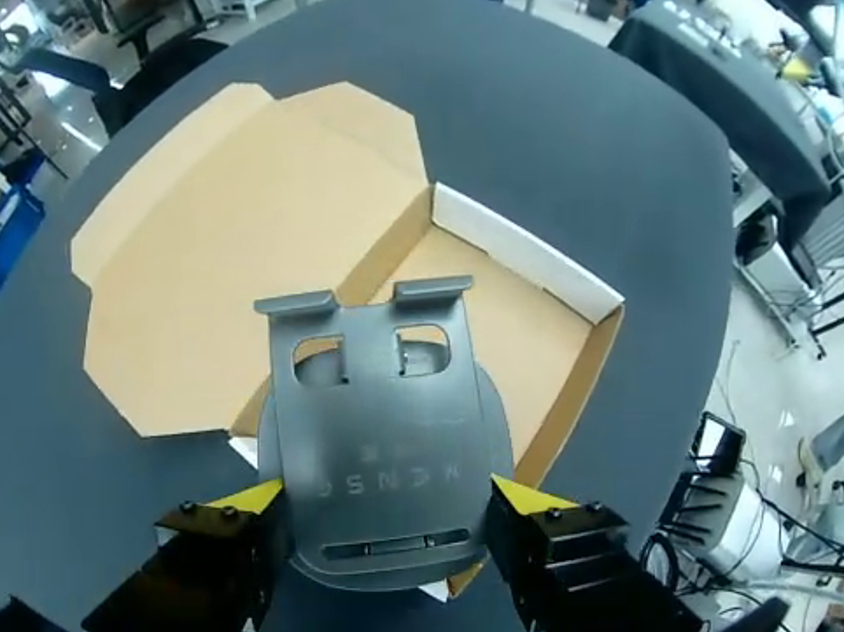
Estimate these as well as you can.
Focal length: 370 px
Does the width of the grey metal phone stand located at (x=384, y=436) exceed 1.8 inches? yes
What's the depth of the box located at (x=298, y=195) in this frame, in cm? 20.6 centimeters
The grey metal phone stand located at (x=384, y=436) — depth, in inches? 4.2 inches
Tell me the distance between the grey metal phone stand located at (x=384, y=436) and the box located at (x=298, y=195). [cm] 16.7 centimeters
